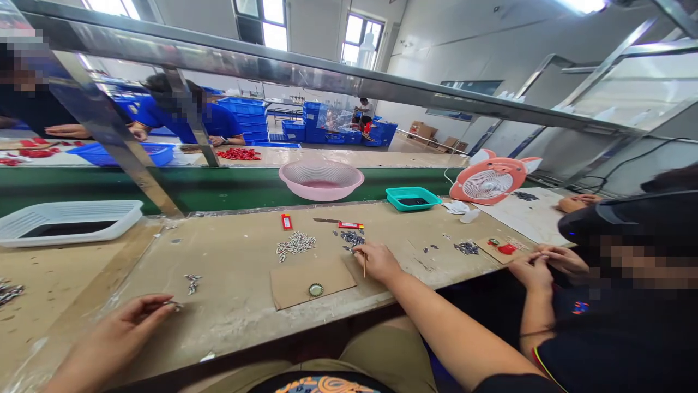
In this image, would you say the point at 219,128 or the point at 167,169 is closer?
the point at 167,169

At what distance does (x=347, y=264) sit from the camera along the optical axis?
0.441m

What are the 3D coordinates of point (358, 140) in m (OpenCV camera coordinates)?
(0.294, -1.647, 3.548)

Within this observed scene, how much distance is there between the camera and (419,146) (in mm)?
5130

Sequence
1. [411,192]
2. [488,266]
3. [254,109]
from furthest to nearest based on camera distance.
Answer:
[254,109]
[411,192]
[488,266]

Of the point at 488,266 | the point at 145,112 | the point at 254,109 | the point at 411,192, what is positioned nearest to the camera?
the point at 488,266

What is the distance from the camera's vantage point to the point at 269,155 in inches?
40.43

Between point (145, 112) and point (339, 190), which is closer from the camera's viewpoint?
point (339, 190)

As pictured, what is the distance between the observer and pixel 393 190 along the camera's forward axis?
2.376 ft

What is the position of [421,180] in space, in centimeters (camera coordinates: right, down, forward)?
(45.7, -15.6, 101.5)

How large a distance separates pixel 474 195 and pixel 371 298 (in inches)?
30.39

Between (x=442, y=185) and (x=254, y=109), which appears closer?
(x=442, y=185)

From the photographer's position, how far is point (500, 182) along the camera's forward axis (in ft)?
2.459

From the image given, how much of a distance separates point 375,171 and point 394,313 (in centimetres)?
86.8

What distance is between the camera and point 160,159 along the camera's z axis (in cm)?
77.9

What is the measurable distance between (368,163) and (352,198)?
52.2 cm

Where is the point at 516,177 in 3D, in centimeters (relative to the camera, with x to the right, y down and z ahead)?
(73.0, -12.9, 72.3)

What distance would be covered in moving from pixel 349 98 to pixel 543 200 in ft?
14.745

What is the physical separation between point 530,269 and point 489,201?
0.487 m

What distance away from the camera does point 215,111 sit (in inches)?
40.57

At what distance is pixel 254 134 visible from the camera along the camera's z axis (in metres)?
1.842

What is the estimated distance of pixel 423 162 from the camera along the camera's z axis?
52.69 inches

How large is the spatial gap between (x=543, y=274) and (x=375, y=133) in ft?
13.759
